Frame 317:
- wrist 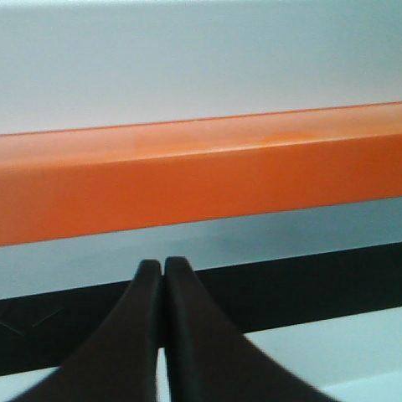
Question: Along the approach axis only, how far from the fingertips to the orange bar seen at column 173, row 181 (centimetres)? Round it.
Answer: 1

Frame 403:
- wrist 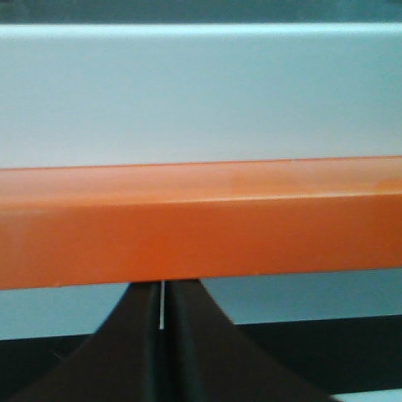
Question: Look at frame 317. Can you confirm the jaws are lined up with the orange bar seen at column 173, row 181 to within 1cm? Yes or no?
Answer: no

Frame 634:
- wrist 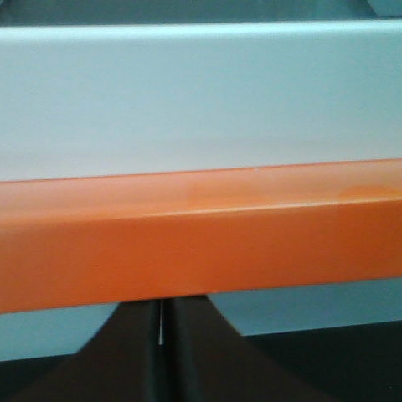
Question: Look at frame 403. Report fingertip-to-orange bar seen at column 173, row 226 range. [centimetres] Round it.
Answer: 3

